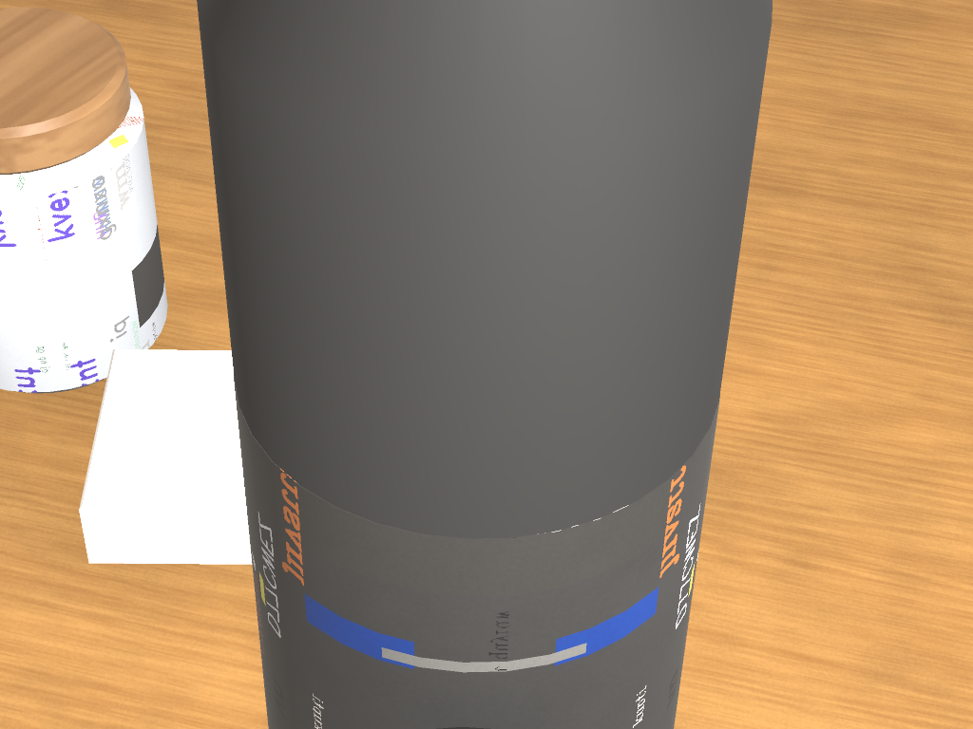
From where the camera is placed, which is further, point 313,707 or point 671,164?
point 313,707

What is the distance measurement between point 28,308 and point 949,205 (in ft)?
1.008

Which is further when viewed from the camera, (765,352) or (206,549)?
(765,352)

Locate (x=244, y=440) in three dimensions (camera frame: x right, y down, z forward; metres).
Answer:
(-0.043, 0.014, 0.332)

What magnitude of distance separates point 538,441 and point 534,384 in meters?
0.012

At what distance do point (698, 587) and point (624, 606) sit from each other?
0.581ft

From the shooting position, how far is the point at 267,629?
36.1 centimetres

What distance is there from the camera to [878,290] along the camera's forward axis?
598 mm

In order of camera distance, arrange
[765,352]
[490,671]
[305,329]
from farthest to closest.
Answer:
1. [765,352]
2. [490,671]
3. [305,329]

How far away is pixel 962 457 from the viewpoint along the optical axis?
0.543 m

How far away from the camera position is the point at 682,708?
1.554 ft

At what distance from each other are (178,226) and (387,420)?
13.40 inches

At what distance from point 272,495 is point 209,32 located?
88 mm

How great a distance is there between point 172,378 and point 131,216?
0.047m

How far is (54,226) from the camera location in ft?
1.672

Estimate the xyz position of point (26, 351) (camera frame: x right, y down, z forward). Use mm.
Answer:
(-132, -4, 536)

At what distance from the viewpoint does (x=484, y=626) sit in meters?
0.321

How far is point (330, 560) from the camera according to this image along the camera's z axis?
12.66 inches

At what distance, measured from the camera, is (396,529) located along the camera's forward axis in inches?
12.11

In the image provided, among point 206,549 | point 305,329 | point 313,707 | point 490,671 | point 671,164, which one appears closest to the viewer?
point 671,164

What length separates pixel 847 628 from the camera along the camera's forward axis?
494 millimetres

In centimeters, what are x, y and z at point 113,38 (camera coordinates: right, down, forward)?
(-10.5, -9.2, 52.5)

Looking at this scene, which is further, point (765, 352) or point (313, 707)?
point (765, 352)
